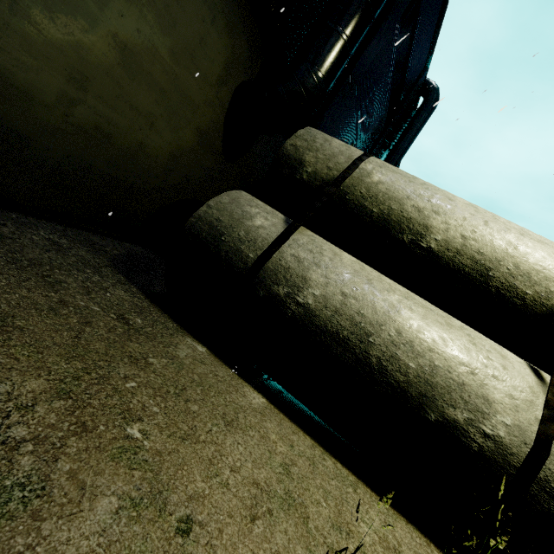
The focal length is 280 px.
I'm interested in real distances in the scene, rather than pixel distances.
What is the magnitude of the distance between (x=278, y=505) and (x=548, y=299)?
3735 mm

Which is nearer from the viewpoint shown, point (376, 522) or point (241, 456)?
point (241, 456)

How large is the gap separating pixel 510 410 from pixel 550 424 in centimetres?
33

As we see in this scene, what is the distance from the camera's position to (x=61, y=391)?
1.71 m

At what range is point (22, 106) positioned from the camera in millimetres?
3320

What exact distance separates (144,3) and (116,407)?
16.3ft

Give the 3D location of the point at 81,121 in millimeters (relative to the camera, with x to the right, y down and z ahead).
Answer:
(-2744, -2185, 3895)

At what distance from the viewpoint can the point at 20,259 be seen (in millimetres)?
2730

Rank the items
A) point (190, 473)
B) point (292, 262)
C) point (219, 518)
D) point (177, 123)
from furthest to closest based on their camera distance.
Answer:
point (177, 123) → point (292, 262) → point (190, 473) → point (219, 518)

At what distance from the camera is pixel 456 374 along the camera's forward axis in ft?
8.86

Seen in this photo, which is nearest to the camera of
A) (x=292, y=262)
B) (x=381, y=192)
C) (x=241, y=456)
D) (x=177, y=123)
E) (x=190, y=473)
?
(x=190, y=473)

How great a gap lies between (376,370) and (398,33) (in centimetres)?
1352

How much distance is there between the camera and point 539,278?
3.35 metres

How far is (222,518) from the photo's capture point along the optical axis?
159 centimetres

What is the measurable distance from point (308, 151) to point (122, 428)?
4.19m

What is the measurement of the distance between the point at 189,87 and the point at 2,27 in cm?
255

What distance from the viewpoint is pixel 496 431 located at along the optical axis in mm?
2498

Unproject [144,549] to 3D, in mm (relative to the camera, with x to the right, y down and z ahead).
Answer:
(-597, 1230, 1252)

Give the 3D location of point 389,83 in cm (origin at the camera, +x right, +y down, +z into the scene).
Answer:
(530, -909, 1301)

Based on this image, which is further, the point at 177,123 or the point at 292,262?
the point at 177,123

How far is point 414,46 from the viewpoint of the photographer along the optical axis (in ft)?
42.2

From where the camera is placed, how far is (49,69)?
10.9 ft

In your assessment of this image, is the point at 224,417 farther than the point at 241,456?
Yes
